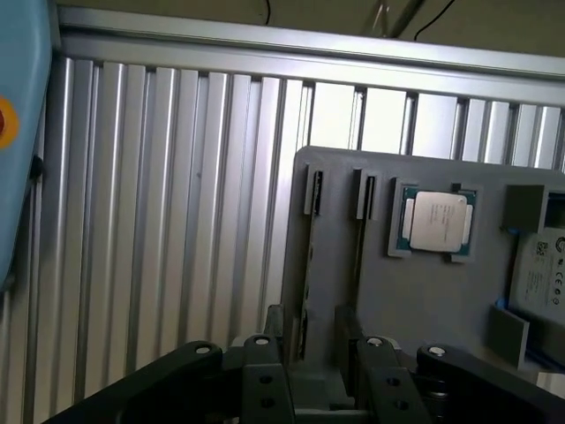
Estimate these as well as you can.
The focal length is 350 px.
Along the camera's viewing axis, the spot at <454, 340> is 268 millimetres out.
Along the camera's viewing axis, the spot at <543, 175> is 261 millimetres out.
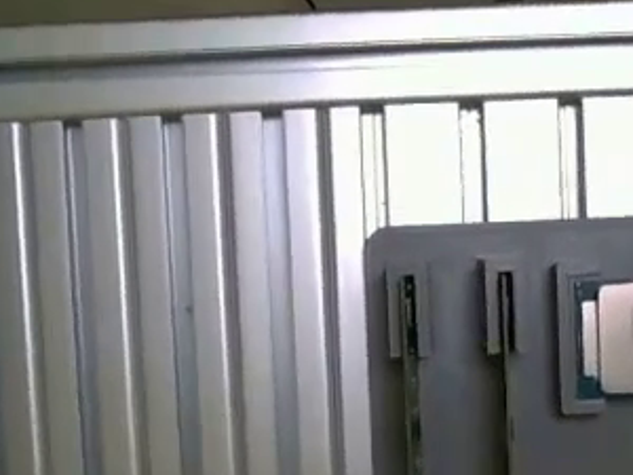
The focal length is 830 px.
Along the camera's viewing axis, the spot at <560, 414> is 314 millimetres out.
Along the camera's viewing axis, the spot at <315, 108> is 343 millimetres out.
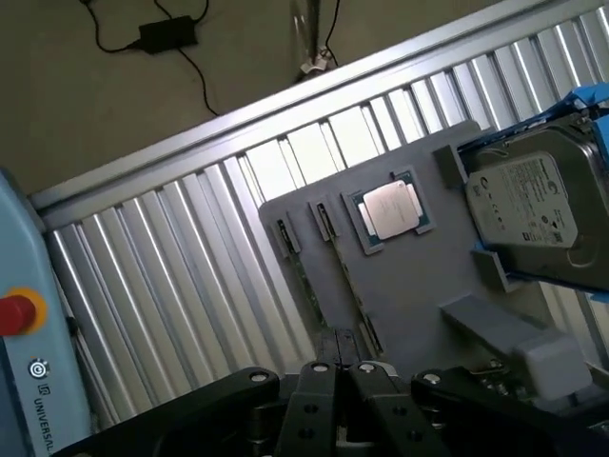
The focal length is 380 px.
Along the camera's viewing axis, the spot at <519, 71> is 332 millimetres out.
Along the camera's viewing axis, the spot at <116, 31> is 1167 millimetres out.
